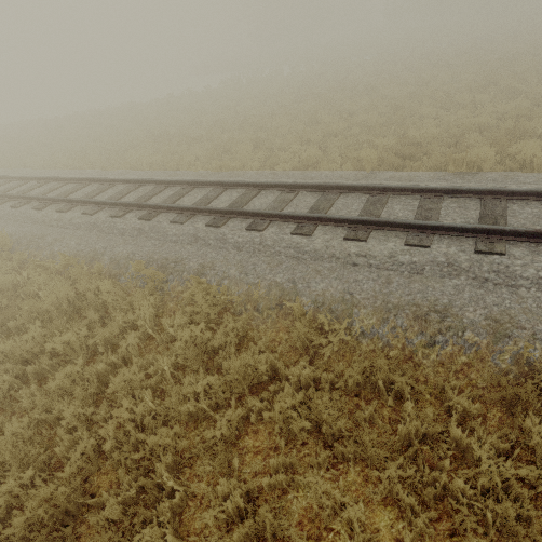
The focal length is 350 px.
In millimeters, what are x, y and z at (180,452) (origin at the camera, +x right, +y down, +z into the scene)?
(-1161, 2355, 4301)

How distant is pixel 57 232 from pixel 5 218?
3.08 m

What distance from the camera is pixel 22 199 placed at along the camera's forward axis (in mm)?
11881

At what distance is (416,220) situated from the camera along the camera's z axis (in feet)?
20.5

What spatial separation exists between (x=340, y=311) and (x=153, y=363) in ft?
10.4

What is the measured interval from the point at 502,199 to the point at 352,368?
4.77 m

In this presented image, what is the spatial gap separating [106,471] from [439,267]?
18.5ft

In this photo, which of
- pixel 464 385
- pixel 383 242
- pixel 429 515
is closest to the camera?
pixel 429 515

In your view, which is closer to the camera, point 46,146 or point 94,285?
point 94,285

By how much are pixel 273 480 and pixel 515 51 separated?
2668cm

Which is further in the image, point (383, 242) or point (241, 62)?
point (241, 62)

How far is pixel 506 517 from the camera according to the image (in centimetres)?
300

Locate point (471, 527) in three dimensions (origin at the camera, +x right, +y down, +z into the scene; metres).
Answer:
(1.84, 2.36, 3.02)

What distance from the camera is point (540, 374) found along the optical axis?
13.7 feet

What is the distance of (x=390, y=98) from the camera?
54.6ft

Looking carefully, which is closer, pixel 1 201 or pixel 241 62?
pixel 1 201

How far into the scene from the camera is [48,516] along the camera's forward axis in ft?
11.7

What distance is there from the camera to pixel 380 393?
177 inches

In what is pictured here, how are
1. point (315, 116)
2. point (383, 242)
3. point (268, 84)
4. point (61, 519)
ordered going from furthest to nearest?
point (268, 84), point (315, 116), point (383, 242), point (61, 519)

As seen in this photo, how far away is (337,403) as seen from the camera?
4135mm

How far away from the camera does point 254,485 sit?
348cm
